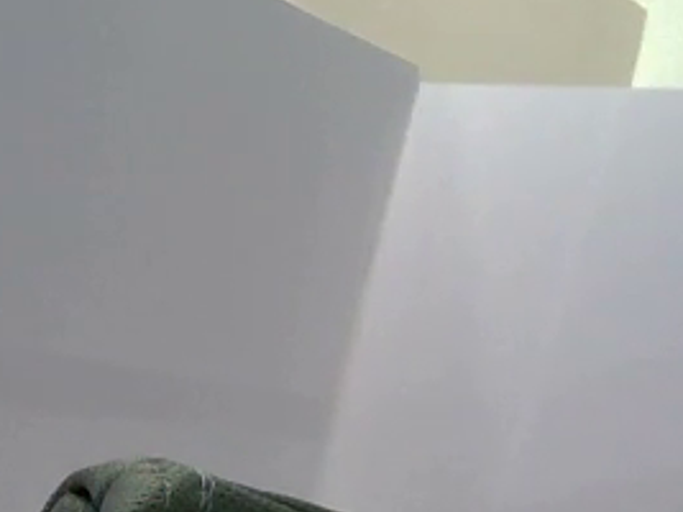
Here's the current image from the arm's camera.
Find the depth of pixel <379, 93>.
About 119.0 centimeters from the camera.
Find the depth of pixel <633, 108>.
About 105.1 centimeters from the camera.
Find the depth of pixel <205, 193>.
About 102.7 centimeters from the camera.
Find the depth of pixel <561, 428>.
About 102.0 centimeters from the camera.
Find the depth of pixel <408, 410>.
About 114.5 centimeters from the camera.
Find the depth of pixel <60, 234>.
About 90.8 centimeters from the camera.
